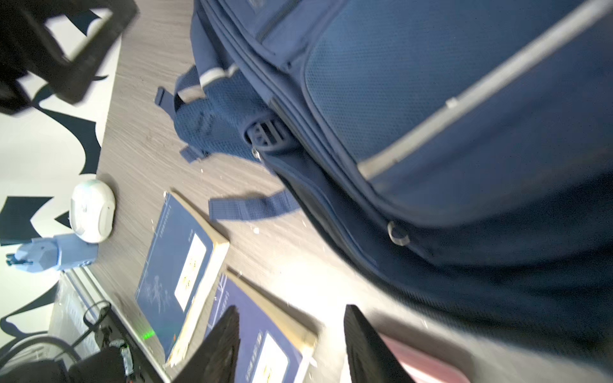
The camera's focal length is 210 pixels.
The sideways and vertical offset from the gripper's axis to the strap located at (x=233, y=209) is 8.0 centimetres to the left and 4.6 centimetres down.
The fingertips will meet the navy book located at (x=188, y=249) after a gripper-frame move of 14.5 centimetres to the left, 10.1 centimetres down and 15.8 centimetres forward.
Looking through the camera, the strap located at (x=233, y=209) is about 26.1 centimetres away.
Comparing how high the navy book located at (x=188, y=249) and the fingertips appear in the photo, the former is higher.
